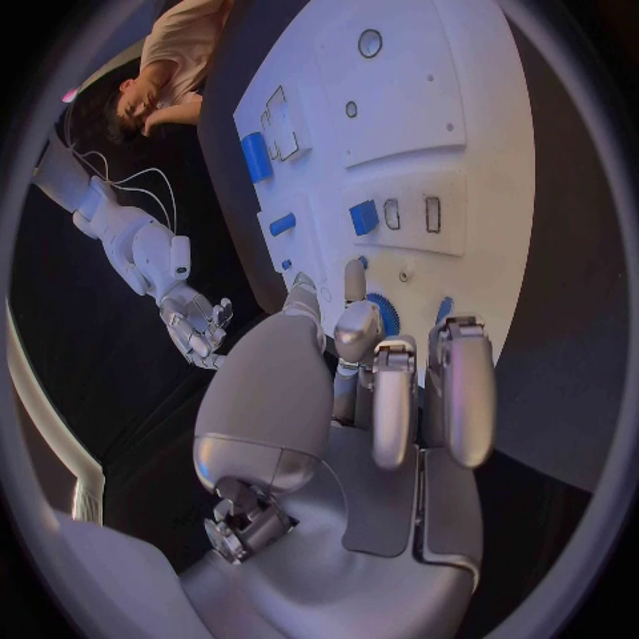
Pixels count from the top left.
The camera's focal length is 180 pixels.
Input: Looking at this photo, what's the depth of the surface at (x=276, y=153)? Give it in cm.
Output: Approximately 19 cm
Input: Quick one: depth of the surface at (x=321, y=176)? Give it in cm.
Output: Approximately 18 cm
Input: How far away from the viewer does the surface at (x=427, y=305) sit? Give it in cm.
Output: Approximately 17 cm
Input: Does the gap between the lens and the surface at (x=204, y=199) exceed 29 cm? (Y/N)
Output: Y
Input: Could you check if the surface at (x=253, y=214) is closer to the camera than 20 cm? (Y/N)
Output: N
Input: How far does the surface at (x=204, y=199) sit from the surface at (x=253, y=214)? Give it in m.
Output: Approximately 0.51 m
